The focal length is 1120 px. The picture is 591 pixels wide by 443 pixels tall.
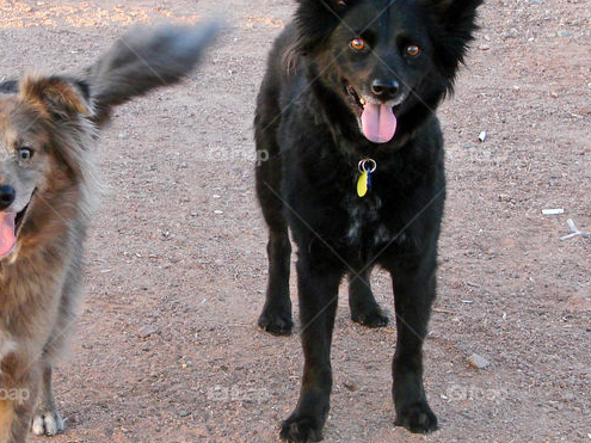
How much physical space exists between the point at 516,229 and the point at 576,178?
0.85 m

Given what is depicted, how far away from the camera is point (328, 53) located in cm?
489

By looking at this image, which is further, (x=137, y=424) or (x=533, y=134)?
(x=533, y=134)

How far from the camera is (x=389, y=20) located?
478cm

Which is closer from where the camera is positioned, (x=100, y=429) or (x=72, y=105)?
(x=72, y=105)

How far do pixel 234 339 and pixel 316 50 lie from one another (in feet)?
5.42

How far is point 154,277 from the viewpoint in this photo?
628cm

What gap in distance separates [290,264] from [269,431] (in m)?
1.18

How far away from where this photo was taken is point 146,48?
4841 millimetres

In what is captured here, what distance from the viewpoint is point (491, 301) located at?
628 centimetres

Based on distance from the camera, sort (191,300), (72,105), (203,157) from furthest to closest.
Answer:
(203,157)
(191,300)
(72,105)

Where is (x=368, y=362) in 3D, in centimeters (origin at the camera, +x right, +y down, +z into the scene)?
(37, 71, 569)

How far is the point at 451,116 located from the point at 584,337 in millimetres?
2880

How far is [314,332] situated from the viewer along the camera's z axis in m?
5.00

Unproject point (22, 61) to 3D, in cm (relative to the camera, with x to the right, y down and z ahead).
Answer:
(-217, -127, 877)

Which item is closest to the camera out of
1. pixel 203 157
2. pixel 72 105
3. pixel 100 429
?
pixel 72 105

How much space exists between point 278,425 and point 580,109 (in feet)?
14.8

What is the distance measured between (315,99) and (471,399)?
5.36 ft

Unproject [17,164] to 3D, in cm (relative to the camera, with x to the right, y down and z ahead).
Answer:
(-99, -20, 392)

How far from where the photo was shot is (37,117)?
4.06 meters

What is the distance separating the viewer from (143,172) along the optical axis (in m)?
7.53

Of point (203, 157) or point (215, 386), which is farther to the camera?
point (203, 157)

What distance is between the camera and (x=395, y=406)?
516 cm
